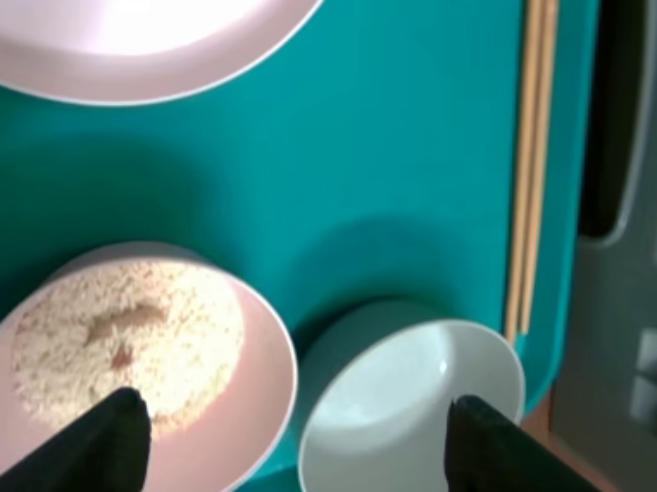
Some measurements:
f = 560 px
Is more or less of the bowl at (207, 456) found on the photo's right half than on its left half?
Less
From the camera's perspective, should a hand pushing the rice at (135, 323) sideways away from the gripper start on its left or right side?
Right
